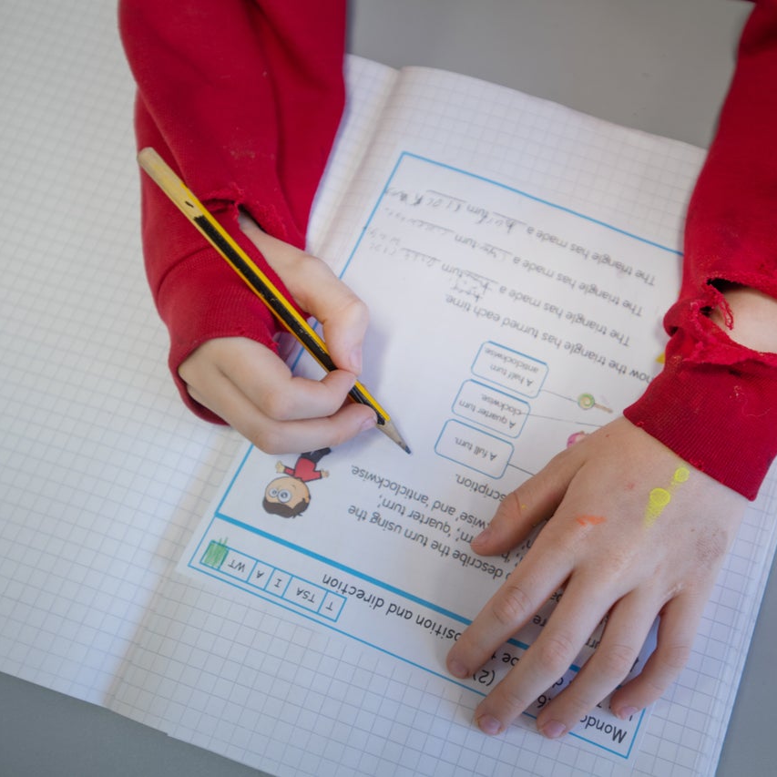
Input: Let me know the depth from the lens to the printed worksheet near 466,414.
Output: 34.0 centimetres.
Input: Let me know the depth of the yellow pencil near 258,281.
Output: 30.4 centimetres.
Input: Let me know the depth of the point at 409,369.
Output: 34.5 centimetres.
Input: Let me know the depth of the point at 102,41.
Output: 41.1 centimetres.
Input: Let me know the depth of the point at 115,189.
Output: 38.3 centimetres.
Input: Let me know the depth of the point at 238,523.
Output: 32.6 centimetres.
